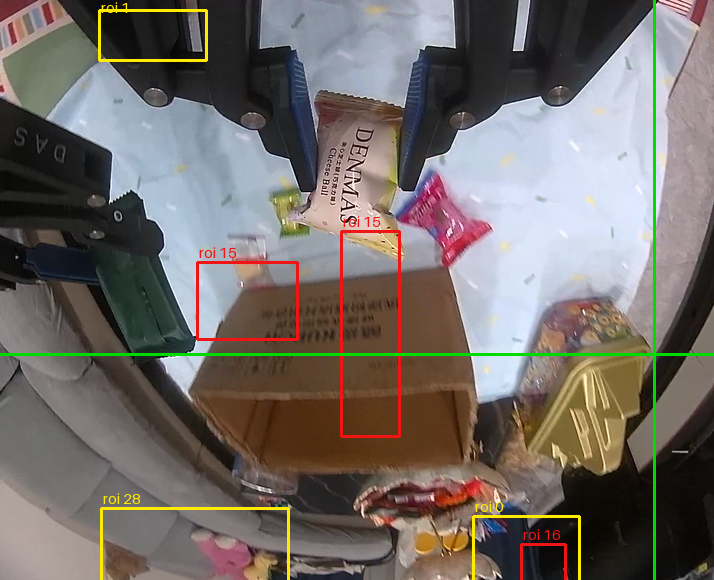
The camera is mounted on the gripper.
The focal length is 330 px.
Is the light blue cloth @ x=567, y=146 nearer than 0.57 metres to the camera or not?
yes
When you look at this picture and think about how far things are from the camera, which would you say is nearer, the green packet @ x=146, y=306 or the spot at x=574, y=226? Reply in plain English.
The nearer to the camera, of the green packet @ x=146, y=306 and the spot at x=574, y=226, is the green packet @ x=146, y=306.
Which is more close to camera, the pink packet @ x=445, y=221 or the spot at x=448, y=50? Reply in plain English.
When the pink packet @ x=445, y=221 and the spot at x=448, y=50 are compared by distance to the camera, the closer is the spot at x=448, y=50.
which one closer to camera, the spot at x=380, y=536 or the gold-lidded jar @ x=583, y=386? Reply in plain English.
Between the spot at x=380, y=536 and the gold-lidded jar @ x=583, y=386, the lens is nearest to the gold-lidded jar @ x=583, y=386.
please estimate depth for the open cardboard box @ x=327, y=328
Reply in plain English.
Seen from the camera, the open cardboard box @ x=327, y=328 lies at a depth of 0.280 metres.
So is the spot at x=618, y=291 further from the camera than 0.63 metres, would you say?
no
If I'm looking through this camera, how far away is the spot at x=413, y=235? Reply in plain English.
The spot at x=413, y=235 appears at a camera distance of 0.309 metres.
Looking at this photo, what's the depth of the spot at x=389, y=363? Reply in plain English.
The spot at x=389, y=363 has a depth from the camera of 0.235 metres.
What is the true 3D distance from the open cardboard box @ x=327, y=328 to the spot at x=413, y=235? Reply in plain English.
The open cardboard box @ x=327, y=328 and the spot at x=413, y=235 sit about 0.120 metres from each other.
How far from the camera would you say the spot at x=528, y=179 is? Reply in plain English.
In camera coordinates, the spot at x=528, y=179 has a depth of 0.264 metres.
